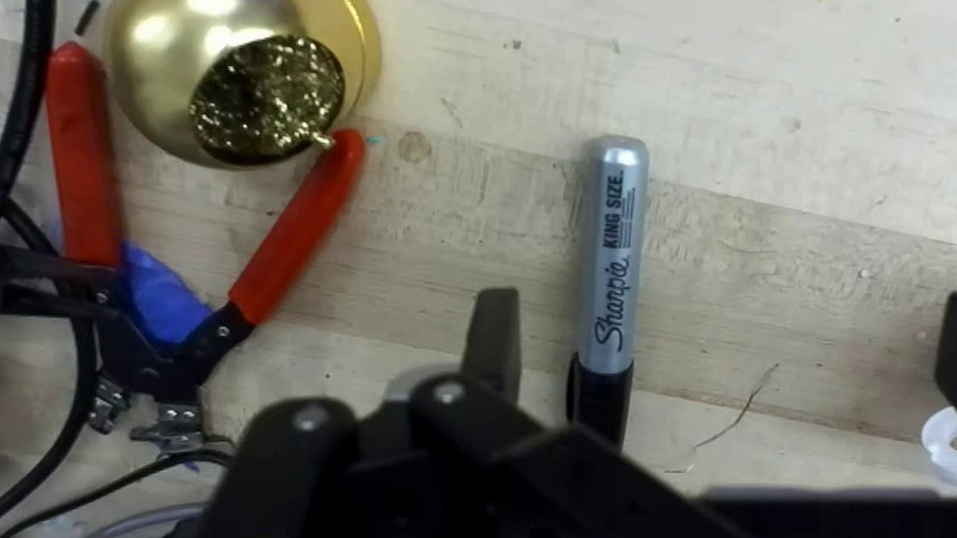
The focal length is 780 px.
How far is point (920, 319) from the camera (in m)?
0.315
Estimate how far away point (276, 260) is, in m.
0.290
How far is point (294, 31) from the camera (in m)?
0.216
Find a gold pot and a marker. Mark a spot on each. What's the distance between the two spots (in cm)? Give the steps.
Gold pot: pixel (242, 45), depth ≈ 21.0 cm
Marker: pixel (616, 153), depth ≈ 27.1 cm
Gap across the image ≈ 10.5 cm
Depth gap = 27.1 − 21.0 = 6.1 cm
Straight-line distance = √(gap across the image² + depth gap²) = √(10.5² + 6.1²) = 12.1 cm
